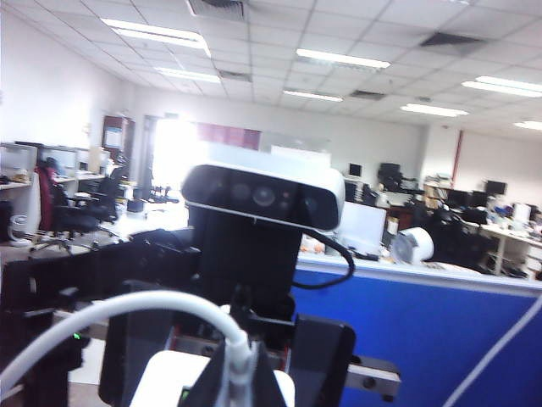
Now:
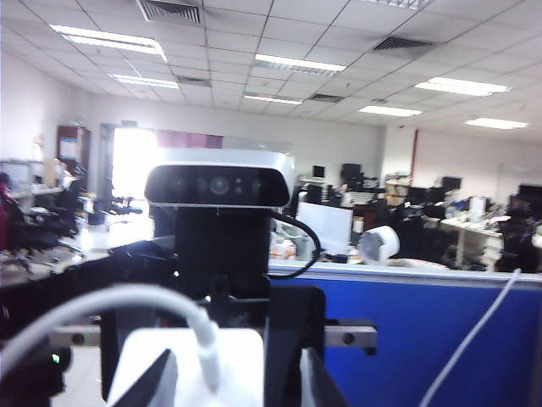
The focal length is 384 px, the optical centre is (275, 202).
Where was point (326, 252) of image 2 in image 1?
[356, 251]
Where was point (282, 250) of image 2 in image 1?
[311, 246]
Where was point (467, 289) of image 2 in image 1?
[504, 297]
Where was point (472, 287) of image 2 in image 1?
[510, 295]
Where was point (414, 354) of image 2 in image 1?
[442, 360]
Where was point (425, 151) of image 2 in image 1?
[470, 153]
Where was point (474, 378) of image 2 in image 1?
[506, 391]
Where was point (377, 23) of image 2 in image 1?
[424, 18]
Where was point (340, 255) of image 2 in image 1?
[370, 255]
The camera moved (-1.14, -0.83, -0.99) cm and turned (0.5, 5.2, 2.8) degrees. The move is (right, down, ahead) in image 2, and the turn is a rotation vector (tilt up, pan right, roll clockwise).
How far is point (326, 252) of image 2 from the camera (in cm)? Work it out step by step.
Same point in image 1: (356, 251)
Lens distortion: small
Corrected for the turn = (356, 251) rotated by (-0.5, -5.2, -2.8) degrees = (323, 251)
Shift in x = 323 − 326 = -3 px, too small to triangulate
Estimated depth ≈ 264.3 cm
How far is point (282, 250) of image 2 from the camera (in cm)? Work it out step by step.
Same point in image 1: (311, 246)
Lens distortion: small
Corrected for the turn = (311, 246) rotated by (-0.5, -5.2, -2.8) degrees = (278, 248)
Shift in x = 278 − 282 = -4 px, too small to triangulate
Estimated depth ≈ 263.7 cm
